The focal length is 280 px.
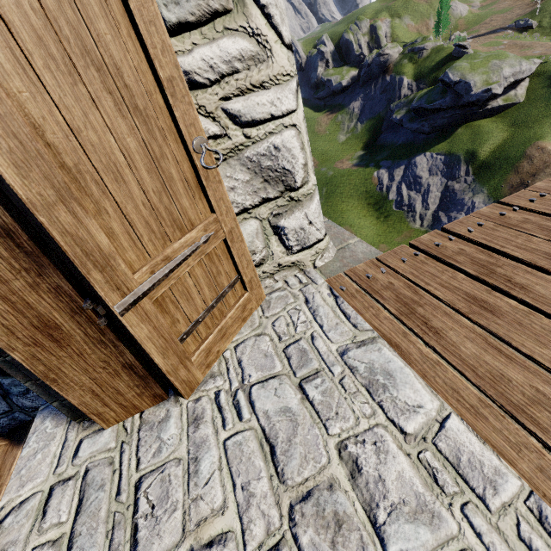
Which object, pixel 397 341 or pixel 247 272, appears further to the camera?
pixel 247 272

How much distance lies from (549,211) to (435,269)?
998 mm

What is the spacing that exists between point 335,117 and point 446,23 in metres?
26.8

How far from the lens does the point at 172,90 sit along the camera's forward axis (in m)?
1.19

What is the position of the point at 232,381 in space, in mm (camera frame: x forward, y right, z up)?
(1481, -229, -572)

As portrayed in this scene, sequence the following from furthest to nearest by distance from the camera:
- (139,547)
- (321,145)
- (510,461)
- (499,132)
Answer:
1. (321,145)
2. (499,132)
3. (139,547)
4. (510,461)

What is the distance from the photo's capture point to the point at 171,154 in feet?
4.13

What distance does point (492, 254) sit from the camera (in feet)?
5.68

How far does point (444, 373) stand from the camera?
4.00 ft

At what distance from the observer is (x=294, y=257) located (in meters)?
2.02

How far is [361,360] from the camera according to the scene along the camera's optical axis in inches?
54.0

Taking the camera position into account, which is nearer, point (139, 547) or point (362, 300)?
point (139, 547)

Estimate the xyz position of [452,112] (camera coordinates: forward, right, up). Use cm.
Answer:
(4003, 2571, 2371)

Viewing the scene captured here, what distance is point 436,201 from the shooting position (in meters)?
38.9

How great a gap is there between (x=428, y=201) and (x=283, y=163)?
1777 inches

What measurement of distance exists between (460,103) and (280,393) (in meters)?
51.4

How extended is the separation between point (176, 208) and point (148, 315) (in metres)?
0.52

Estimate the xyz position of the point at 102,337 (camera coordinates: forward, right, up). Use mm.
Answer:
(1206, -759, -269)

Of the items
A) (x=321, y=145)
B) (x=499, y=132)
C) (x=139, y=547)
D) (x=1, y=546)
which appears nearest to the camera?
(x=139, y=547)

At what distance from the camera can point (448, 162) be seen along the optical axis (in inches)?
1528

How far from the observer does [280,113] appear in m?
1.52

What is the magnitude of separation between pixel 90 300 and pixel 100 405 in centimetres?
61

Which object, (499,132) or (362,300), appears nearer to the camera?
(362,300)
